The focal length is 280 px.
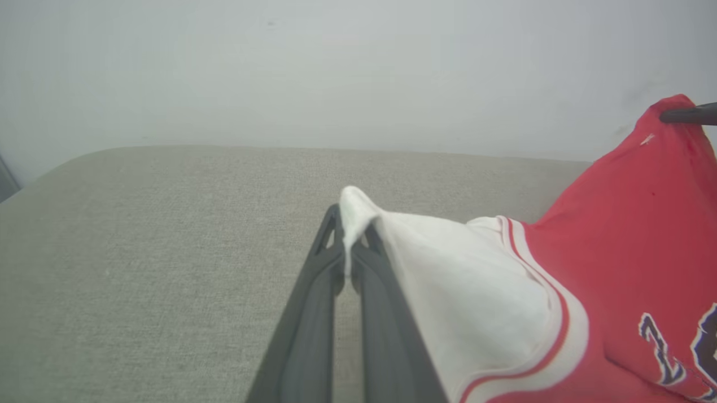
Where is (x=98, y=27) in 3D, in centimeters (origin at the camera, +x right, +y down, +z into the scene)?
(-45.8, -30.5, 44.5)

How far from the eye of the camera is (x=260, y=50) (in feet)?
1.63

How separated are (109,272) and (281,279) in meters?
0.14

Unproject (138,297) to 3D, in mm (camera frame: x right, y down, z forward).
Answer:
(-164, 72, 201)

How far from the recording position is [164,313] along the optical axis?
194mm

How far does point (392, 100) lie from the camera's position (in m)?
0.57

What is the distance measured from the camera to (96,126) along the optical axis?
0.55 m

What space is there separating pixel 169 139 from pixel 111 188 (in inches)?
12.61

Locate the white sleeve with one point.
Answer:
(449,280)

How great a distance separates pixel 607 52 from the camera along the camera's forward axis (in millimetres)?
555

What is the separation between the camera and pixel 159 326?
0.19 m

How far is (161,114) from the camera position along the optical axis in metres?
0.55

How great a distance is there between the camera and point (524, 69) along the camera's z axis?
0.56 meters

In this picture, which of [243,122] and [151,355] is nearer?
[151,355]

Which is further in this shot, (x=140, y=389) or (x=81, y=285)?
(x=81, y=285)

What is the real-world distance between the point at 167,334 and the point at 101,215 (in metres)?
0.17

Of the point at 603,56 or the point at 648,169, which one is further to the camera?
the point at 603,56

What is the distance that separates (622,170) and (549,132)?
1.527ft
